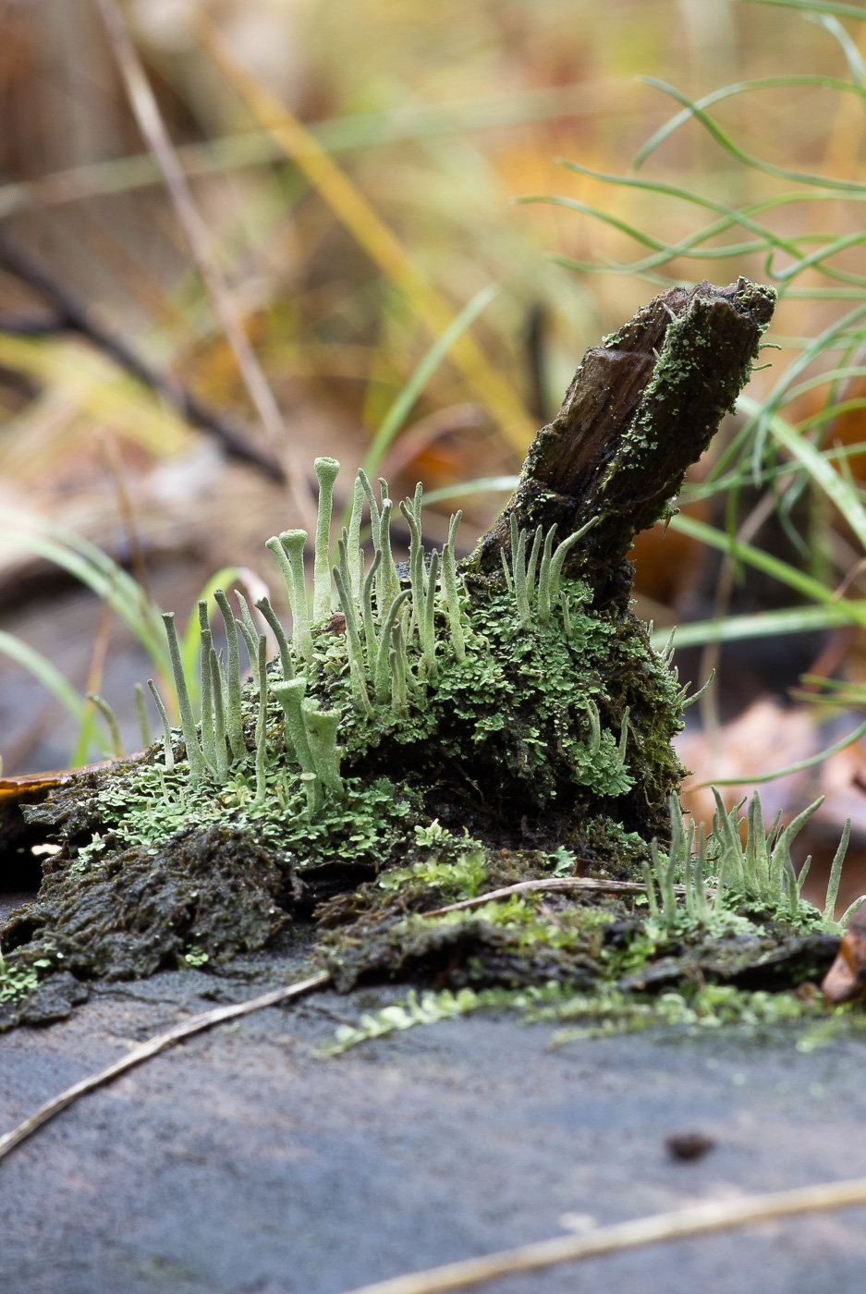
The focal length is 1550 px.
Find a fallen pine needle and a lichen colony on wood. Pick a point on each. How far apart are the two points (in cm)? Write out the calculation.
Fallen pine needle: pixel (550, 886), depth: about 15.0 cm
Lichen colony on wood: pixel (420, 714), depth: about 16.1 cm
Gap across the image: about 2.1 cm
Depth gap = 16.1 - 15.0 = 1.1 cm
Straight-line distance = sqrt(gap across the image^2 + depth gap^2) = sqrt(2.1^2 + 1.1^2) = 2.4 cm
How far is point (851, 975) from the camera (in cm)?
13.3
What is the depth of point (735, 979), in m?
0.14
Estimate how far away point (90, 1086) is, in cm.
13.3
